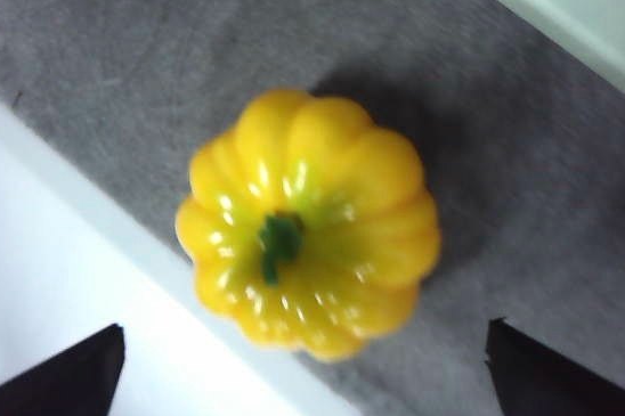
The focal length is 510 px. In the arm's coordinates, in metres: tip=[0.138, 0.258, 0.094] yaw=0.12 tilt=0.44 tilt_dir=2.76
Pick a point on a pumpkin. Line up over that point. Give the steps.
Pumpkin: at (311, 226)
Where the gripper would land: (332, 316)
Error right in the image ≈ -0.007 m
Error up in the image ≈ 0.024 m
Image right, in the arm's axes = (cos(yaw), sin(yaw)) = (cos(0.12), sin(0.12)) = (0.993, 0.120)
Image up, in the arm's axes = (-sin(yaw), cos(yaw)) = (-0.120, 0.993)
Move = error right × image right + error up × image up = -0.007 × (0.993, 0.120) + 0.024 × (-0.120, 0.993) = (-0.010, 0.023) m
New position = tip + move = (0.138, 0.258) + (-0.010, 0.023) = (0.128, 0.281) m
Length of the move = √((-0.010)² + 0.023²) = 0.025 m
Already lined up (within 0.02 m)? 0.025 ≥ 0.02, so no
